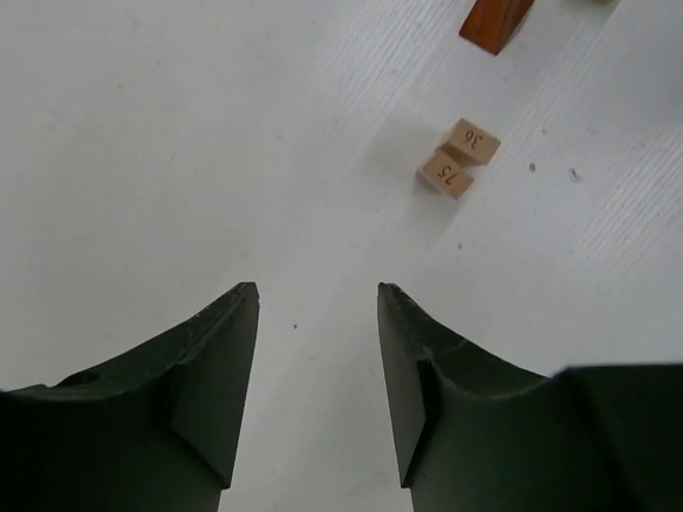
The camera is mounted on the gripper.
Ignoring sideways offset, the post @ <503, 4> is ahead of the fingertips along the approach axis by 20.2 centimeters.
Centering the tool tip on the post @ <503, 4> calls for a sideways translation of 10.9 centimeters to the right.
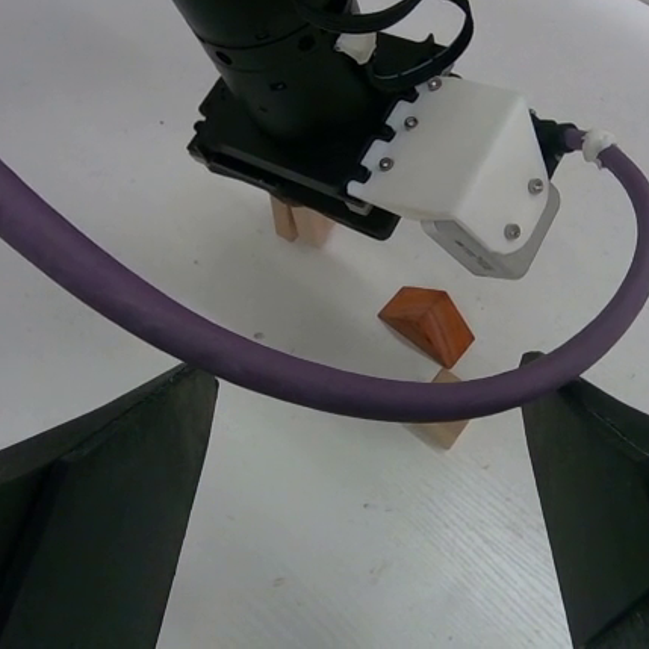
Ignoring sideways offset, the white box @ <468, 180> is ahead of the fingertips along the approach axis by 7.7 centimeters.
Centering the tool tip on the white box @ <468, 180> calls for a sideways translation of 3.3 centimeters to the right.
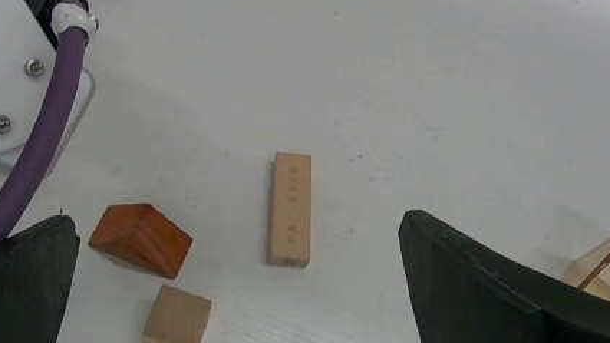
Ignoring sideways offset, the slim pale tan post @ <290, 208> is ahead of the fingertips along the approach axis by 12.5 centimeters.
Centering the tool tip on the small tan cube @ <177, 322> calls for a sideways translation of 3.7 centimeters to the left.
